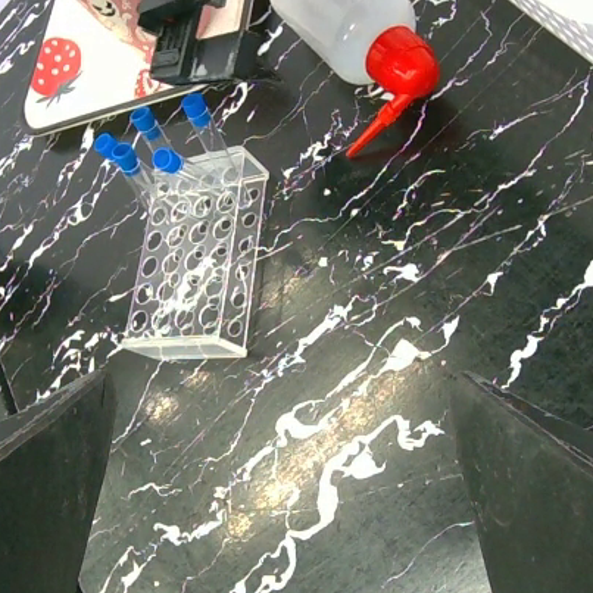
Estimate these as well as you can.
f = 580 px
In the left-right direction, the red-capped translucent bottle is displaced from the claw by 4.5 cm right.
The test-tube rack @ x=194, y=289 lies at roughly 39.7 cm from the camera.
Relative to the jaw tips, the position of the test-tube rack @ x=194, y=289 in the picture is higher.
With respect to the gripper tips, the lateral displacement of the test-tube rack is 6.1 cm left.
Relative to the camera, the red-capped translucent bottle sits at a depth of 33.5 cm.
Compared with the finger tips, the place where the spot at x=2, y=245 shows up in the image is higher.
